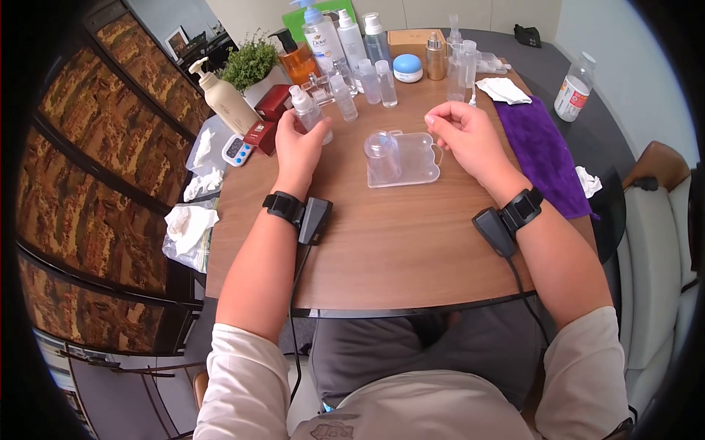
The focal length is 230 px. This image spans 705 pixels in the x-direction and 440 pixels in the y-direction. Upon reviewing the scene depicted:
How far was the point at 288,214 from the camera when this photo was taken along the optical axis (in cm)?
31.1

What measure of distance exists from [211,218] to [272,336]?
0.979 feet

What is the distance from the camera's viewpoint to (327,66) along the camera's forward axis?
408 mm

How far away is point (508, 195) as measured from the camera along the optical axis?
0.779 feet

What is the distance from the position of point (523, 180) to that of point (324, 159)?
32.9 cm

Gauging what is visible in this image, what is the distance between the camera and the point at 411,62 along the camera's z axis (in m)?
0.396

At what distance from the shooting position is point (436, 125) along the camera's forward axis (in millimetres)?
269

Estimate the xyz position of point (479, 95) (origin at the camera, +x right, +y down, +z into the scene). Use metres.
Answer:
(0.252, -0.266, 0.383)

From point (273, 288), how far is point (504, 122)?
48.1 cm

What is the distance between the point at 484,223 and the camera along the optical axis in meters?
0.257

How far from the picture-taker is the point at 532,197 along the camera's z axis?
21.9 centimetres

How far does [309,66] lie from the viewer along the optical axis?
40.4 centimetres

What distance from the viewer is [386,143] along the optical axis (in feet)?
0.957

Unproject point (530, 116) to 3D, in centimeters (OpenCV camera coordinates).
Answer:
(34.3, -21.0, 32.9)

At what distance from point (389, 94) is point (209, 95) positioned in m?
0.367

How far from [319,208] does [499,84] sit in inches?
17.78

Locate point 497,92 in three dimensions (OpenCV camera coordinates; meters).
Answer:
(0.275, -0.259, 0.344)

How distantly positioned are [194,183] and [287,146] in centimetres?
39.2
